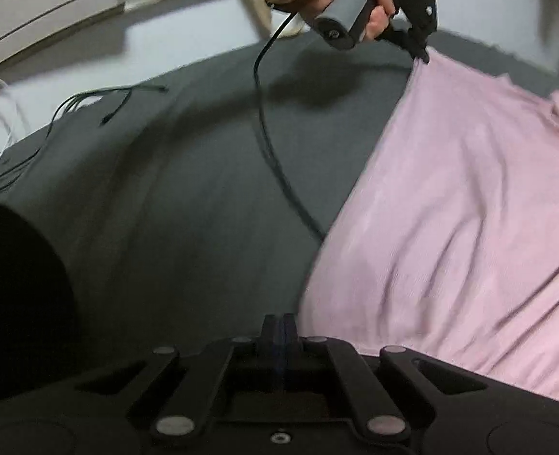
Q1. Compared with the pink garment seen at [491, 212], is point [393, 322] closer to the camera? True or false?
A1. true

Q2. How far is the dark grey bed cover seen at [177, 203] from where the picture was taken?
A2. 301mm

Q3. What is the depth value of point [354, 91]?
A3. 412mm

Q4. Find the distance between point [193, 21] and the camera.
A4. 557mm

